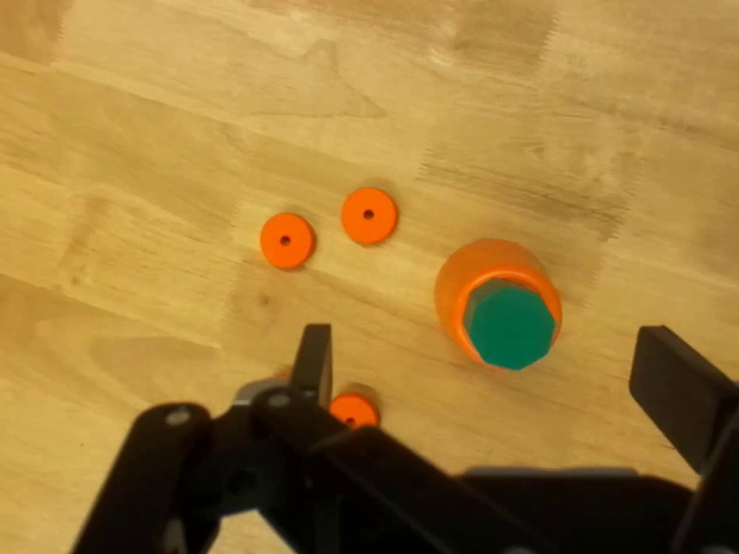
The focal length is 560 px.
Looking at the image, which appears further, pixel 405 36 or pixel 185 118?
pixel 185 118

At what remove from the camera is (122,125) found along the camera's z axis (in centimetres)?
39.6

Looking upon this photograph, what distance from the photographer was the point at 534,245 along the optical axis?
1.212 feet

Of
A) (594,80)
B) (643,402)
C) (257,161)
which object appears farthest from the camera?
(257,161)

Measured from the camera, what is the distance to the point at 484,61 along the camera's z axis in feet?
1.19

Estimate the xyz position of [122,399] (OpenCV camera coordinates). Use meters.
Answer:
(-0.182, 0.090, 0.417)

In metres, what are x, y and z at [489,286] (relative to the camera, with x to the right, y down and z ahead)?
(0.061, 0.005, 0.284)

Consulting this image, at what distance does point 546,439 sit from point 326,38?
0.31 meters

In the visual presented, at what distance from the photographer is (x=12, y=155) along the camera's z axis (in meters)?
0.41

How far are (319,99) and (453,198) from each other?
0.11 m

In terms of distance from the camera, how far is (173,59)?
38.7 cm

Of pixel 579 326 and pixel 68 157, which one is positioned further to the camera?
pixel 68 157

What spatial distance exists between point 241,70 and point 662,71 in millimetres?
270

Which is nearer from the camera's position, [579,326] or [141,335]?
[579,326]

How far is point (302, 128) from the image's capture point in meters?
0.38

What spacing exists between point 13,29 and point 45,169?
0.10m

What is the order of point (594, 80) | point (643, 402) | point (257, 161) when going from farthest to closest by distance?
point (257, 161) → point (594, 80) → point (643, 402)

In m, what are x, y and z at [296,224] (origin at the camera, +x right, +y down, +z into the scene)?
(-0.049, -0.035, 0.377)

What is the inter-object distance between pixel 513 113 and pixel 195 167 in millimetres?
218

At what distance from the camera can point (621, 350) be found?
36.9cm

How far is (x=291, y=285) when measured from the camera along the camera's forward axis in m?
0.39

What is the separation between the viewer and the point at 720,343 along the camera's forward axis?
36.1 cm

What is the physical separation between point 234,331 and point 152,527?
32.6cm
